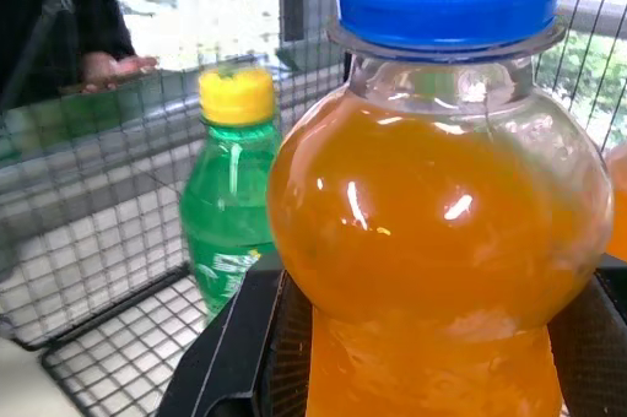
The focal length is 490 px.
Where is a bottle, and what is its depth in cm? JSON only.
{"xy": [442, 199], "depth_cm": 6.4}
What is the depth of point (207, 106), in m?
0.19
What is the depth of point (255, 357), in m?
0.06
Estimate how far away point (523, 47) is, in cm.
6.2
